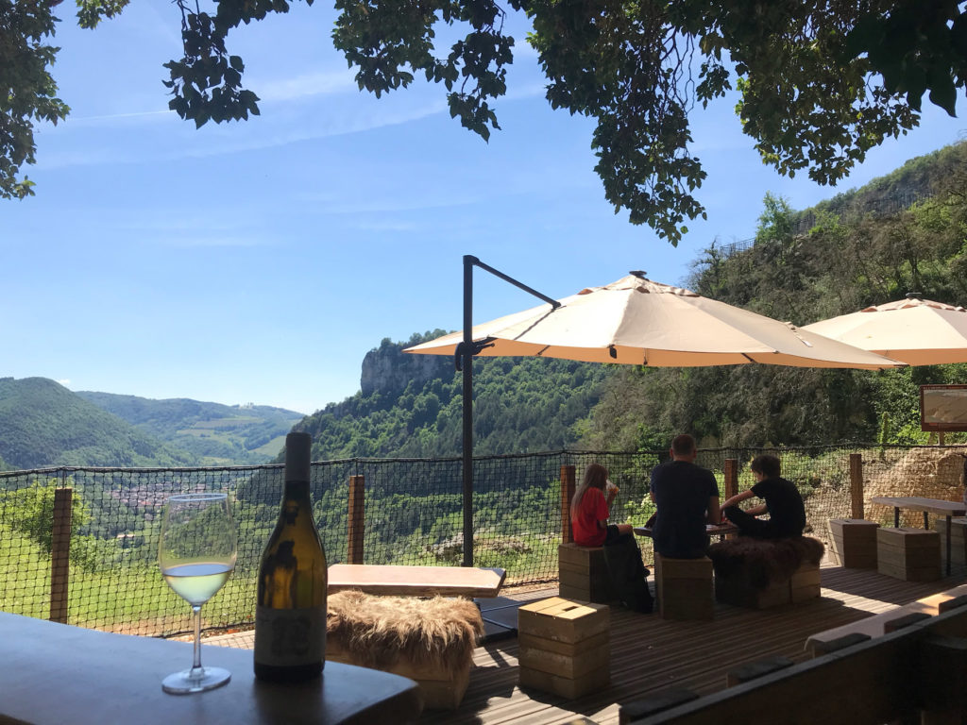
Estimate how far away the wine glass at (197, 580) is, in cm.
94.0
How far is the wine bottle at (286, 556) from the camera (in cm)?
96.8
